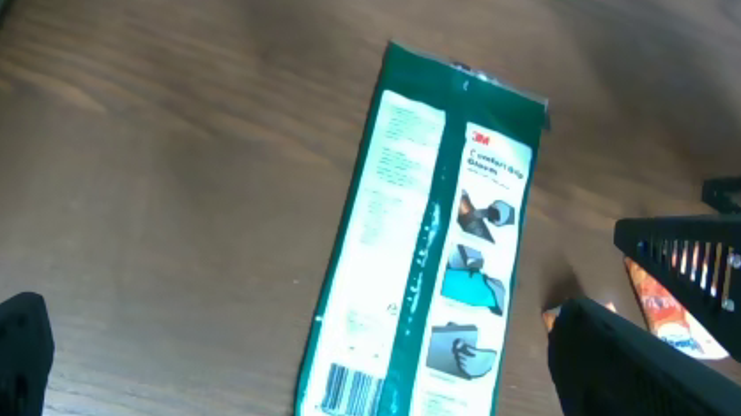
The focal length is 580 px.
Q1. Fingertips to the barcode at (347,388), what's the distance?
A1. About 30.2cm.

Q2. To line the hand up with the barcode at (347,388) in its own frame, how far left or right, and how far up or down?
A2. Right: 3.1cm, down: 23.9cm.

